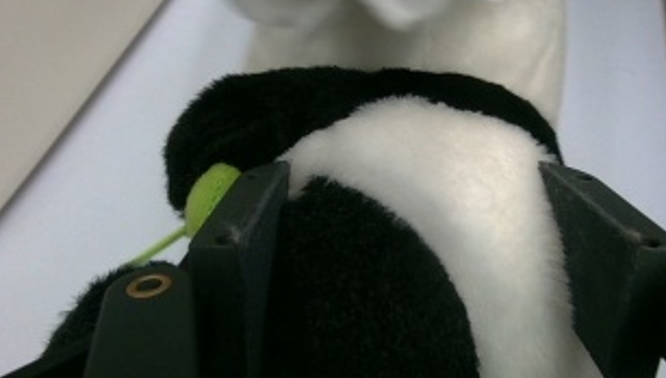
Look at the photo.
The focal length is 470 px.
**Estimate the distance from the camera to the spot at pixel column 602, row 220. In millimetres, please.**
76 mm.

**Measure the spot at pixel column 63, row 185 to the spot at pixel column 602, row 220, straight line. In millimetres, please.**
273 mm.

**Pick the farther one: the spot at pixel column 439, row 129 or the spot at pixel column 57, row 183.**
The spot at pixel column 57, row 183.

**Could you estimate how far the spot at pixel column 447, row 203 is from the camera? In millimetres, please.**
90 mm.

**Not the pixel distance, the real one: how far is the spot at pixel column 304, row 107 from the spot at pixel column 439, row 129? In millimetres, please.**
33 mm.

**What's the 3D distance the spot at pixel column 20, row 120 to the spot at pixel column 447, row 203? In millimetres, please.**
239 mm.

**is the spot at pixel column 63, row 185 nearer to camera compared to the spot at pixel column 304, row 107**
No.

